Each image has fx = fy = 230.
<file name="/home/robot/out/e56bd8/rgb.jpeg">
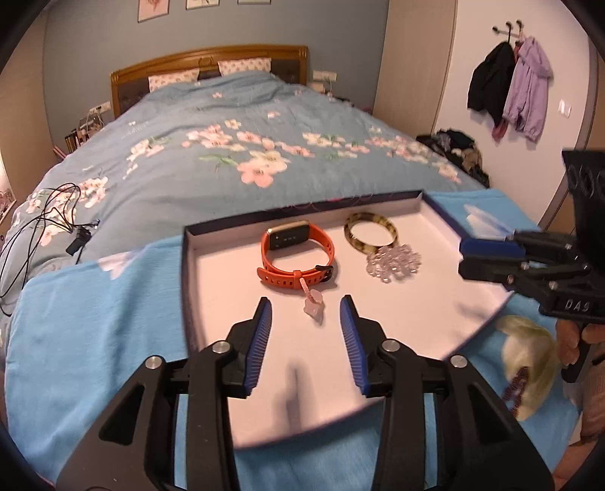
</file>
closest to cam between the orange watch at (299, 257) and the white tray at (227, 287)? The white tray
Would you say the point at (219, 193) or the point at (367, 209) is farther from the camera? The point at (219, 193)
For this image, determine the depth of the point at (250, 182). 418 millimetres
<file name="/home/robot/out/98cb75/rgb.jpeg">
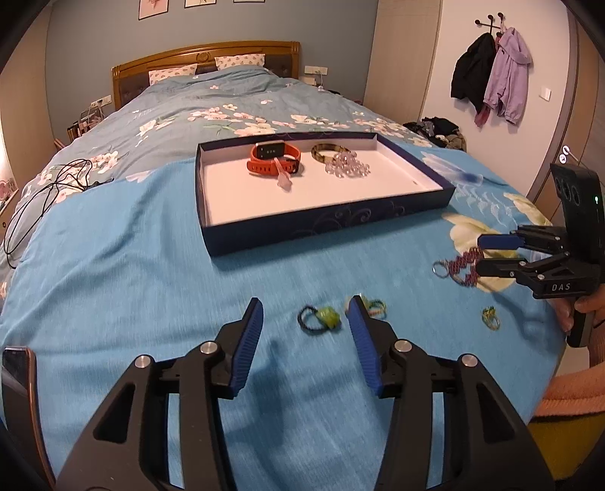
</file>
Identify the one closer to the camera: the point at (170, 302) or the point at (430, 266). The point at (170, 302)
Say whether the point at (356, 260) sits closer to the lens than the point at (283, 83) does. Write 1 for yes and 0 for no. 1
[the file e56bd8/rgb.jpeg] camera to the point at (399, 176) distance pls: 557 millimetres
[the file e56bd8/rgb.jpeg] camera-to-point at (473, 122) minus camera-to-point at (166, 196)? 866 millimetres
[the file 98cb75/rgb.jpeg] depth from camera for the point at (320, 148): 345 millimetres
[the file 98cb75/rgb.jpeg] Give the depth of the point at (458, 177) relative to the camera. 356 millimetres
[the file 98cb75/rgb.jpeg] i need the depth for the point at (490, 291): 175 millimetres
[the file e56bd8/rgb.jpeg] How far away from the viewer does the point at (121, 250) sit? 286 millimetres
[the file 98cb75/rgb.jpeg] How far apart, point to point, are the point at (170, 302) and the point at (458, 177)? 470 millimetres
